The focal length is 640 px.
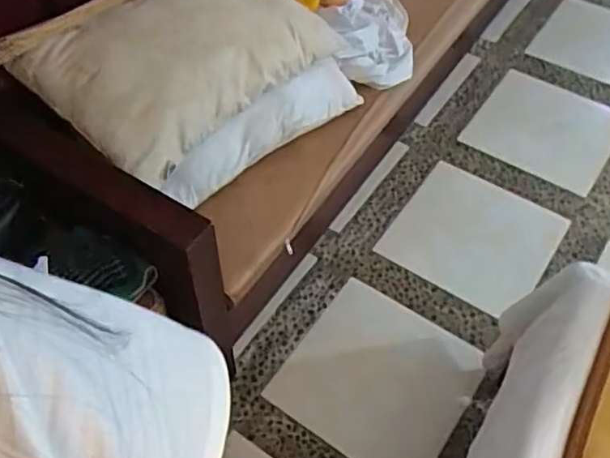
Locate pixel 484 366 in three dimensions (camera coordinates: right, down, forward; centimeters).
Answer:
(41.8, 32.1, 152.2)

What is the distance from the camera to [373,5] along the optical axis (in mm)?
1763

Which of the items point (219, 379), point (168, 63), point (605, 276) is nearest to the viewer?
point (219, 379)

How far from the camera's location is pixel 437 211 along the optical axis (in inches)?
74.84

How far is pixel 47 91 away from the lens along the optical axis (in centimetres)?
119.6

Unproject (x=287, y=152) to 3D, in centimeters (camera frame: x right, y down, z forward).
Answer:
(-4.1, -17.8, 148.5)

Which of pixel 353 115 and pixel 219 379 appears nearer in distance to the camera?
pixel 219 379

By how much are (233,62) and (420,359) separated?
80.6cm

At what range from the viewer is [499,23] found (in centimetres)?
240.3

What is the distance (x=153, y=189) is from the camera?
3.697 ft

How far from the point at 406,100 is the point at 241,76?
0.55 m

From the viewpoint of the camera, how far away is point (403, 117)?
1704mm

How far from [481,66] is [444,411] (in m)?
1.25

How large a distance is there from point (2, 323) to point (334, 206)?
1345 millimetres

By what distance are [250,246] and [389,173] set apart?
2.552 ft

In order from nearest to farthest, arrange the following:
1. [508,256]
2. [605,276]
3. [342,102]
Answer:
[605,276] < [342,102] < [508,256]

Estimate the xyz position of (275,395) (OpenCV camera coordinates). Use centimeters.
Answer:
(-7.0, 39.4, 151.5)

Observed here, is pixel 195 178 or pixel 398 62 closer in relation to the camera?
pixel 195 178

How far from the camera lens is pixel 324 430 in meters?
1.47

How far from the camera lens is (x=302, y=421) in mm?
1482

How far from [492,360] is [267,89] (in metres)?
0.81

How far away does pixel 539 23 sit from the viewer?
237.8 centimetres
